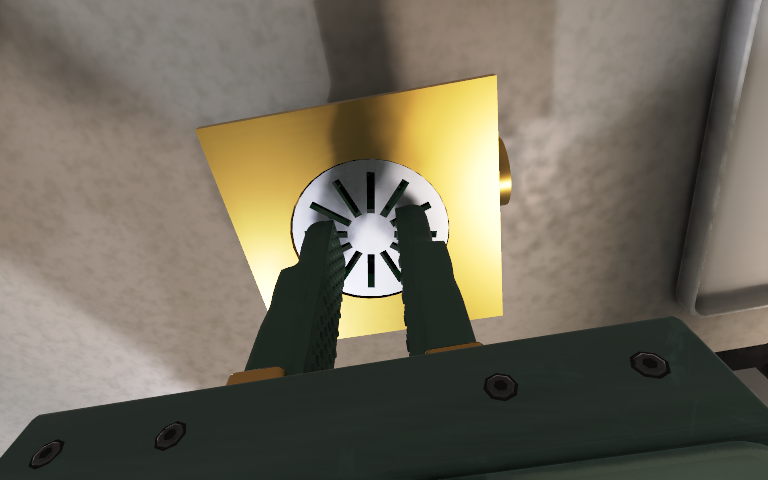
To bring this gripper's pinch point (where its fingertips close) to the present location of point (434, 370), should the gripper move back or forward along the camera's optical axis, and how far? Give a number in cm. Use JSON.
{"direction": "back", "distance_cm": 9.1}

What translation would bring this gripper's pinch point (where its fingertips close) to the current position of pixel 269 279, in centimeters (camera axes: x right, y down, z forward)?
(-4.1, 1.8, 1.0)

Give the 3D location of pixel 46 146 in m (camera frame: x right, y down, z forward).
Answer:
(-0.174, -0.048, 0.206)

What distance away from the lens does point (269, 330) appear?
9.8 cm

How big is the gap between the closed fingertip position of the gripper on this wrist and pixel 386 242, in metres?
0.008

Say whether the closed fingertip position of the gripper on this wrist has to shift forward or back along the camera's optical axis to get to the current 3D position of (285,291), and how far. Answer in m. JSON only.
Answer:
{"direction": "back", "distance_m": 0.041}

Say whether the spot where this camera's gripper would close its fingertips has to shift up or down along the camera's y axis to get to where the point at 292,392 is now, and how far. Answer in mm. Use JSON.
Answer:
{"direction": "down", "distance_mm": 26}

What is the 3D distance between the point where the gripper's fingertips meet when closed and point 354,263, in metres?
0.017

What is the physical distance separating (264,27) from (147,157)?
0.092 meters

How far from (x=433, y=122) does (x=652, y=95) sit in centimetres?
14.0

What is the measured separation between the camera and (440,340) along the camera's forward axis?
0.084 metres

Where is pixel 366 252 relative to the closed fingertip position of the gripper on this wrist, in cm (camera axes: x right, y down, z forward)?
(-0.1, 0.7, 0.6)

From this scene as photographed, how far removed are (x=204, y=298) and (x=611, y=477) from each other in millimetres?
255

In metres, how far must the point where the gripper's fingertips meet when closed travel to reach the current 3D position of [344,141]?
0.037

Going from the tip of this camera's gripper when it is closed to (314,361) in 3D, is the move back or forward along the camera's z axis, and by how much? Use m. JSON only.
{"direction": "back", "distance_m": 0.058}

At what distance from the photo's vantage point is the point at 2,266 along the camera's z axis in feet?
0.789

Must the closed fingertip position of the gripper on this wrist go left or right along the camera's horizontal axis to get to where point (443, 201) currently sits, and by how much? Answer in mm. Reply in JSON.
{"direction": "right", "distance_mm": 28}

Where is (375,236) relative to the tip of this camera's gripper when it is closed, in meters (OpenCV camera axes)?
(0.002, 0.000, 0.002)

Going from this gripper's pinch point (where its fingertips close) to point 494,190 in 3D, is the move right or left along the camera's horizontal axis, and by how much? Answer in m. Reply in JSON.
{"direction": "right", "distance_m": 0.046}

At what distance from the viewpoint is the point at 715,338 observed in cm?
28.5
